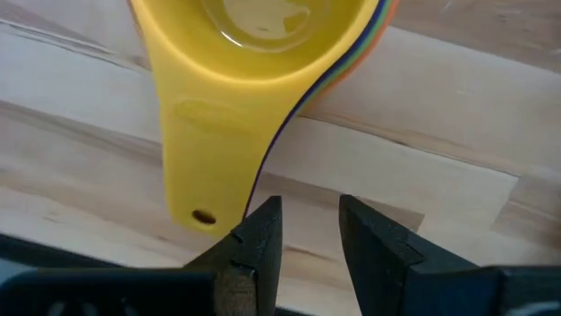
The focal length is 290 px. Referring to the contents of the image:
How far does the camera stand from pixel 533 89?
13.7 cm

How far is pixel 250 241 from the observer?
0.069 m

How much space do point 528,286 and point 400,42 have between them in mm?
127

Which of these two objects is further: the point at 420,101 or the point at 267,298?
the point at 420,101

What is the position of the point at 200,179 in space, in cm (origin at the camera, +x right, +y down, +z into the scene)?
(-2.8, 0.8, 10.4)

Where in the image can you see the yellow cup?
(250, 49)

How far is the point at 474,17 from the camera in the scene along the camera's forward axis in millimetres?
130

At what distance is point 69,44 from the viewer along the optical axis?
0.152m

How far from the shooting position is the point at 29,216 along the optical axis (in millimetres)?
192

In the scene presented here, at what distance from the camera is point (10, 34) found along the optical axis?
0.153 metres

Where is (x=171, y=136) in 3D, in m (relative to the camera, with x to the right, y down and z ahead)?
(-0.036, -0.007, 0.096)

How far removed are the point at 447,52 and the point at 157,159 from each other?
0.163m

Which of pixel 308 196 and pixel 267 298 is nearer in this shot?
pixel 267 298

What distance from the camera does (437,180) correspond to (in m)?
0.157

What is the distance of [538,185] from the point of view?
0.153m

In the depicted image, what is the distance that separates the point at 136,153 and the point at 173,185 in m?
0.076

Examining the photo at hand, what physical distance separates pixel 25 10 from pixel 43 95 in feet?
0.139

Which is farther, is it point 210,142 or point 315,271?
point 315,271
